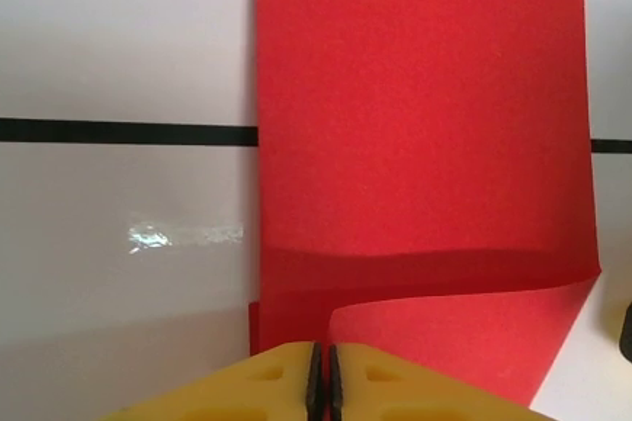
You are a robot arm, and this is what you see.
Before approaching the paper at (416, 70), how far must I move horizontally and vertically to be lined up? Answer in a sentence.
To point right at the paper at (416, 70), I need to shift 0.8 inches right and 1.3 inches up.

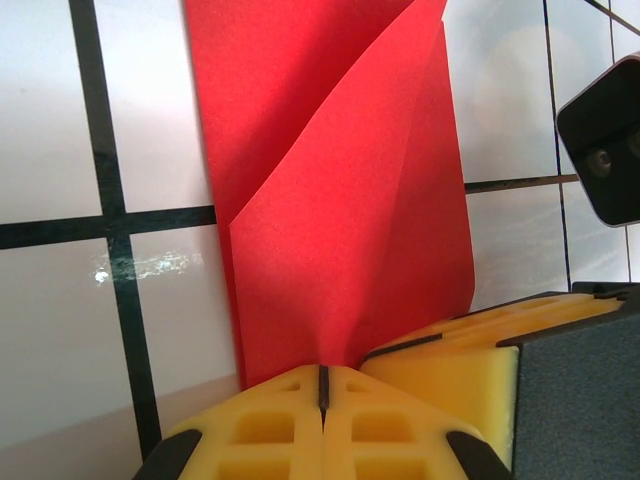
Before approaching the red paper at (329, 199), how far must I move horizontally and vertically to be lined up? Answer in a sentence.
To point right at the red paper at (329, 199), I need to shift 0.1 inches right and 1.5 inches up.

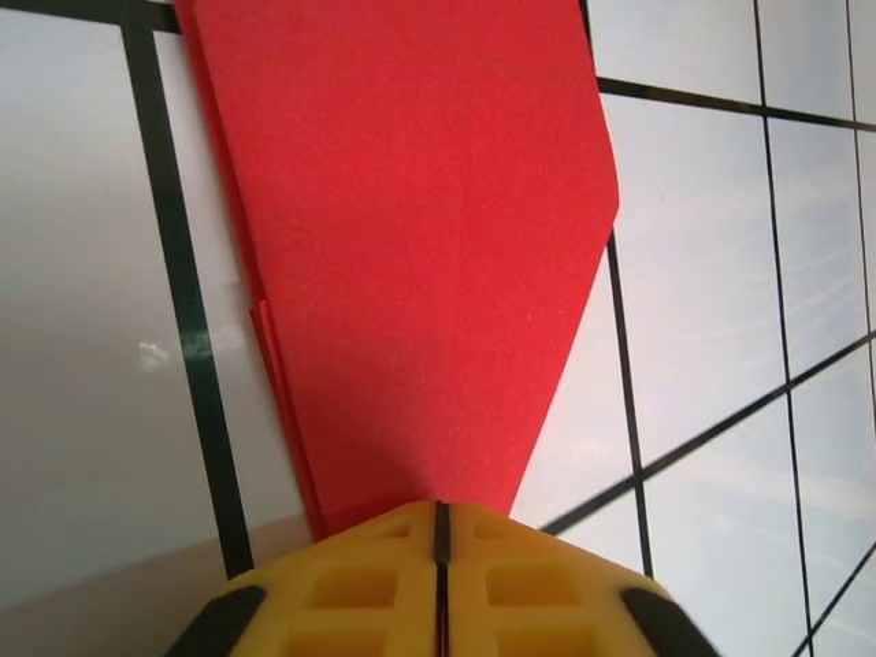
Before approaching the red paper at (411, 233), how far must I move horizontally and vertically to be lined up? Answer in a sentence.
To point right at the red paper at (411, 233), I need to shift 0.2 inches left and 1.8 inches up.

